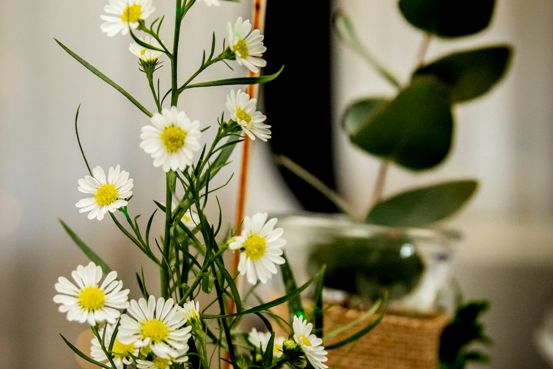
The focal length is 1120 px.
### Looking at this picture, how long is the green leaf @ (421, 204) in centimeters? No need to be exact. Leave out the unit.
5

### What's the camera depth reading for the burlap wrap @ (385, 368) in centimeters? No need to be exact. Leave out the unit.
45

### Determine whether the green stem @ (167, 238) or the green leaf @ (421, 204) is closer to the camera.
green stem

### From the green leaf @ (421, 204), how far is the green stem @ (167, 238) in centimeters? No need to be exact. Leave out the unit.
17

